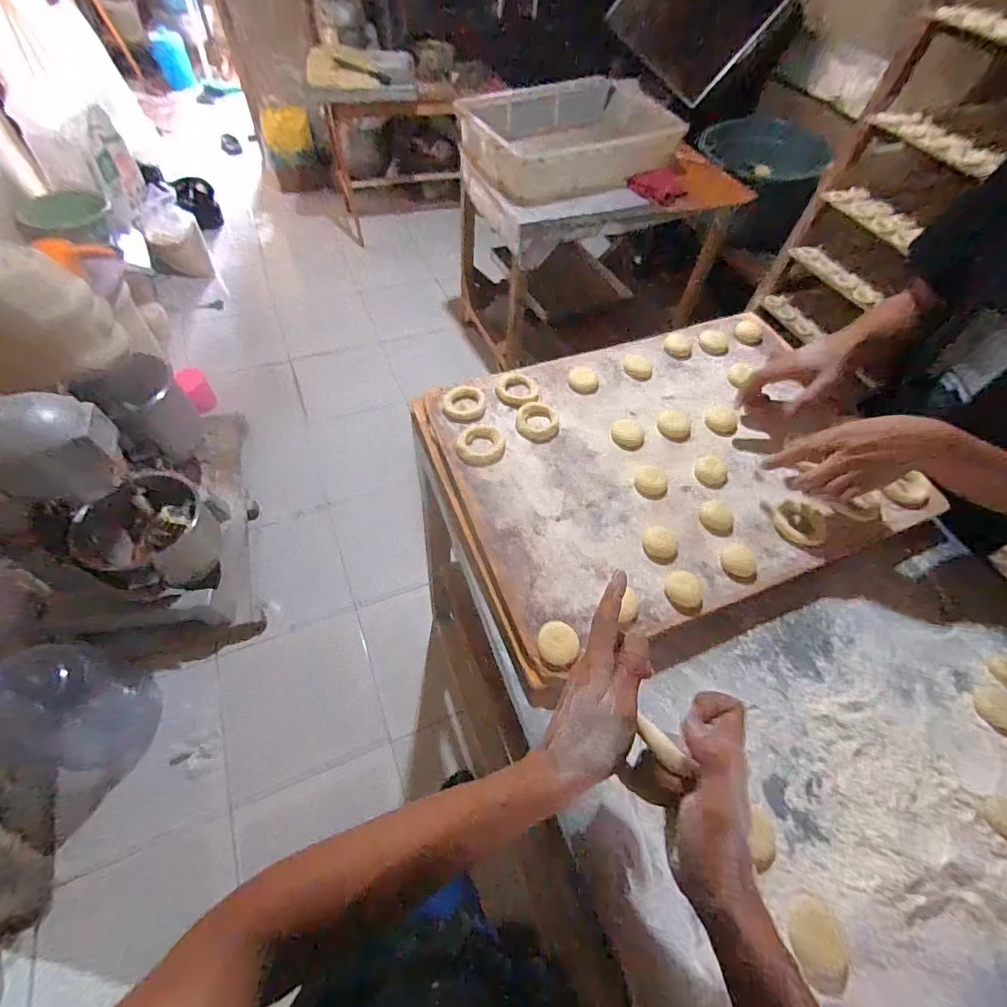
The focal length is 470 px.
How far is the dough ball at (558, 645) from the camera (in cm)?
48.5
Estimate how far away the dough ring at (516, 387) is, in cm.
67.3
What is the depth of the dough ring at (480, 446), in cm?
61.4
